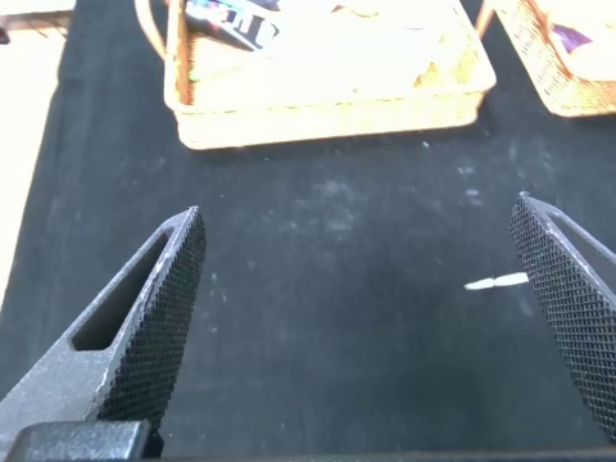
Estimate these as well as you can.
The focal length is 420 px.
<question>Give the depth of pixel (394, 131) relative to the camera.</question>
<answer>It's 54.7 centimetres away.</answer>
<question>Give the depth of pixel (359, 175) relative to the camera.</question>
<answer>It's 51.2 centimetres away.</answer>
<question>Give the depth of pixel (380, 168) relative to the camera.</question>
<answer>It's 51.8 centimetres away.</answer>
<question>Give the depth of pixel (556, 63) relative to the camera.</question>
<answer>It's 54.0 centimetres away.</answer>
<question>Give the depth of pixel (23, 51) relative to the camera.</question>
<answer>It's 200.4 centimetres away.</answer>
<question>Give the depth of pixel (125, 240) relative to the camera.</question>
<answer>It's 46.9 centimetres away.</answer>
